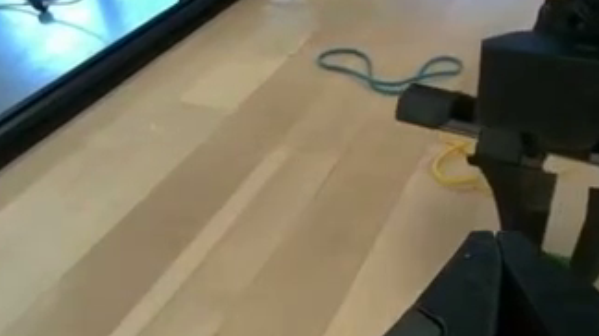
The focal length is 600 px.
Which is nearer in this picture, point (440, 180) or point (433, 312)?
point (433, 312)

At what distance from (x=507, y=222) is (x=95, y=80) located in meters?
0.324

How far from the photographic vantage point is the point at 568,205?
0.330 metres

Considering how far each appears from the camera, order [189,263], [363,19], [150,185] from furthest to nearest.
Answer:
1. [363,19]
2. [150,185]
3. [189,263]

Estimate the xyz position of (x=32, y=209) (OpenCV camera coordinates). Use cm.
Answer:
(-14.9, 2.3, 37.8)

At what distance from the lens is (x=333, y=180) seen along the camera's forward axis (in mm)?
370

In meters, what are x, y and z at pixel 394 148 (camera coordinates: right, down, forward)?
(0.063, -0.013, 0.390)

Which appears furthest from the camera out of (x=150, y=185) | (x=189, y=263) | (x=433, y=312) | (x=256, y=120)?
(x=256, y=120)

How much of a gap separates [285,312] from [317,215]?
6.9 centimetres

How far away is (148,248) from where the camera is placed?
0.342 m

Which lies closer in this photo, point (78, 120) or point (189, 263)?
point (189, 263)

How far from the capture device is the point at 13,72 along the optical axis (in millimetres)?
2391

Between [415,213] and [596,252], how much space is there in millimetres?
112

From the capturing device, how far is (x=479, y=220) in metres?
0.330

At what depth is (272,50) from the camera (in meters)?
0.511

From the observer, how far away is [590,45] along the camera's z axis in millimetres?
217

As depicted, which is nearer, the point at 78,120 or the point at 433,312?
the point at 433,312

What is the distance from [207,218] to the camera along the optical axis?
0.356 meters

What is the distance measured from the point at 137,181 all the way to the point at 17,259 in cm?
7.5

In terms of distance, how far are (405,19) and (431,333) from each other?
1.652 feet

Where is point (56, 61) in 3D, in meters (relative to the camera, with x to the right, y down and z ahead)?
(-0.882, -0.398, 2.438)

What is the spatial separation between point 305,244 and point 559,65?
176 millimetres

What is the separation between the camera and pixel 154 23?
0.532 m
